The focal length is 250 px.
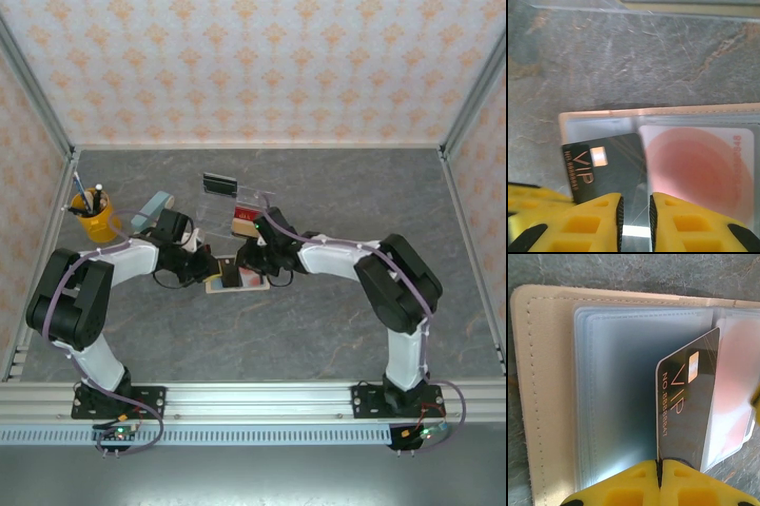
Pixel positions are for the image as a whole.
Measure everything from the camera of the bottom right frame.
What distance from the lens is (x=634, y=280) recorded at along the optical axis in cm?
8.8

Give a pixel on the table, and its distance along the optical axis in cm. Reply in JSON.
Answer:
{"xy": [646, 256], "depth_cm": 8.8}

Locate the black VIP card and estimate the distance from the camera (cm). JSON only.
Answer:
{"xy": [688, 399], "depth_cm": 9.6}

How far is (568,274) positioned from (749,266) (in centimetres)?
9.8

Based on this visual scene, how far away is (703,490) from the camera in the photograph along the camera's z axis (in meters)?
0.069

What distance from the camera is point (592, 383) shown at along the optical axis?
87 millimetres

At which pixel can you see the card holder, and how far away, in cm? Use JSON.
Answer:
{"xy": [609, 393], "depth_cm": 9.2}

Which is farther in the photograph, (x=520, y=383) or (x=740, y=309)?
(x=740, y=309)

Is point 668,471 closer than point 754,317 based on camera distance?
Yes

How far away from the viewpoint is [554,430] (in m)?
0.089

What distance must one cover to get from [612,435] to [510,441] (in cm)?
3.5

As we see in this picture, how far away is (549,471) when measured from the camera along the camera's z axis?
94mm

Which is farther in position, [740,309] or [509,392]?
[740,309]

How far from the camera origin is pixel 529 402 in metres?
0.081

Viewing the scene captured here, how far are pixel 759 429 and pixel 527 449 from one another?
0.608 ft

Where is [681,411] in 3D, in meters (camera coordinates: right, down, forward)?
(0.018, 0.012, 0.094)

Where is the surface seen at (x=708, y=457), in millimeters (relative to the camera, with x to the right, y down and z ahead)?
(46, 47, 147)

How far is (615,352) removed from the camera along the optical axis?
8.8cm

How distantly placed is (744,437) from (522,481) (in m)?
0.144

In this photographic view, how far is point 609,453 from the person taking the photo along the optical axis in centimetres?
10.1
